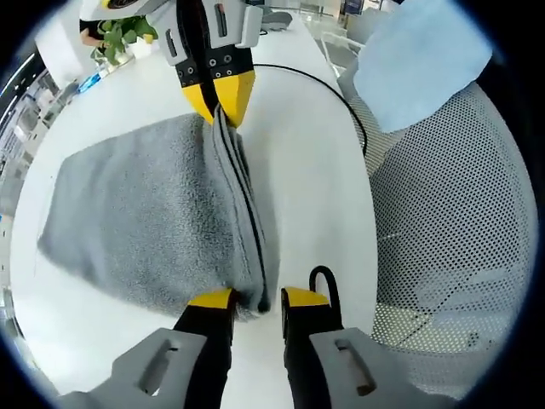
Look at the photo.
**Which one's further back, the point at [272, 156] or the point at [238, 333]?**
The point at [272, 156].

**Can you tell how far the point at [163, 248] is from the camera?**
Roughly 12.4 centimeters.

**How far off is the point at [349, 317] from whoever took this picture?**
Roughly 11.4 centimeters.

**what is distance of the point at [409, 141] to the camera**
Roughly 14.6 centimeters.

